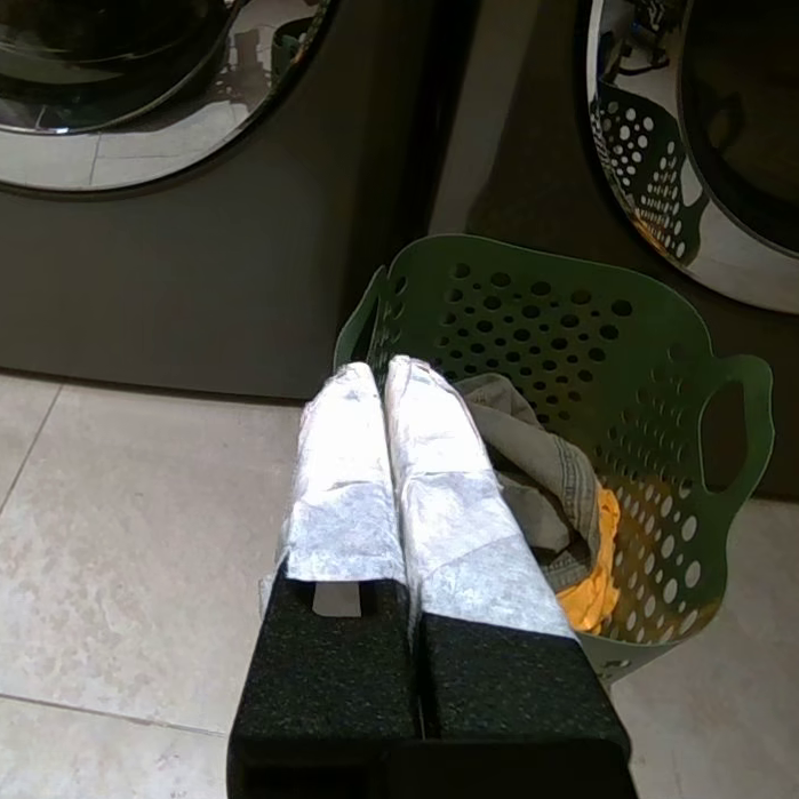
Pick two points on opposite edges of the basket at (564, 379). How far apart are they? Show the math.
Actual size: about 37.0 cm
Edges: (443, 235), (726, 572)
Size in the image = sqrt((726 - 443)^2 + (572 - 235)^2) = 440 px
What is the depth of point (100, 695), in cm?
70.1
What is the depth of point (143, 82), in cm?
62.7
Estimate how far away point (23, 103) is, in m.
0.656
